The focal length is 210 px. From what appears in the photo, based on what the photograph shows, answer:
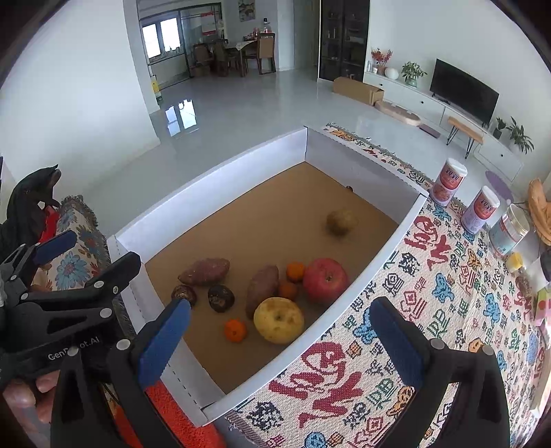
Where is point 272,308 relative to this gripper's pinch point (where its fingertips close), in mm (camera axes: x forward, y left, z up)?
(127, 9, -54)

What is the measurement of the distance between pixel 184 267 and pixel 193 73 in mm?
5278

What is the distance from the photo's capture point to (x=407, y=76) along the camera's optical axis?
5.671ft

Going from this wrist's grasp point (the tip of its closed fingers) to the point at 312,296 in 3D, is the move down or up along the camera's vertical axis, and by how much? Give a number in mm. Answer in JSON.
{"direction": "down", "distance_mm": 45}

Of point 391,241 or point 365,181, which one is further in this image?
point 365,181

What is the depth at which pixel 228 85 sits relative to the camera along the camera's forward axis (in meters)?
2.754

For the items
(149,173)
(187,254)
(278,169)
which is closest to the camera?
(187,254)

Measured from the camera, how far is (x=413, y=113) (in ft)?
6.413

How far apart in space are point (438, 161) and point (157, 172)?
246.4 centimetres

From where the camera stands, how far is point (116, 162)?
1.416m

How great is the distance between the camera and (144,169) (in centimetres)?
146.8

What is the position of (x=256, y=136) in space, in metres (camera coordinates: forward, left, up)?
(1.649, 0.188, 0.850)

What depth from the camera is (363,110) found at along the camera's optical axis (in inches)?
80.16

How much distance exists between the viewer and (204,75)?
360.0cm

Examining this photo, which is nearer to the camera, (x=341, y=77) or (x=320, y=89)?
(x=341, y=77)

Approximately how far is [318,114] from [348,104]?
0.587 metres

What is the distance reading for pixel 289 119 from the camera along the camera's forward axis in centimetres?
183.3

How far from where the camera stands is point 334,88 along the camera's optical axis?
91.53 inches

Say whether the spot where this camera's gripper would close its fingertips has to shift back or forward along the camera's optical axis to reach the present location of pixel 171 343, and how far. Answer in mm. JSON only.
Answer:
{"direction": "back", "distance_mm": 48}

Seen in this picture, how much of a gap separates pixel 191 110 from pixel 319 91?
5.726 feet

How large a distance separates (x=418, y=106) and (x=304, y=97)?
58.33 inches

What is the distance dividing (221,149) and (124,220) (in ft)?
3.009

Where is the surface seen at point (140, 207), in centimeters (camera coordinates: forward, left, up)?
(121.6, 94.3, 20.0)

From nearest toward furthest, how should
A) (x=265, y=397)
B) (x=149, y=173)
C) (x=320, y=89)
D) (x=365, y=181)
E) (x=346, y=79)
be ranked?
(x=265, y=397) → (x=365, y=181) → (x=149, y=173) → (x=346, y=79) → (x=320, y=89)

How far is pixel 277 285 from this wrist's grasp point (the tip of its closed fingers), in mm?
173

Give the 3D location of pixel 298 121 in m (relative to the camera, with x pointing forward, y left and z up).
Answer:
(1.811, -0.187, 1.109)

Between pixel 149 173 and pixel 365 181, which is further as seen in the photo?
pixel 149 173
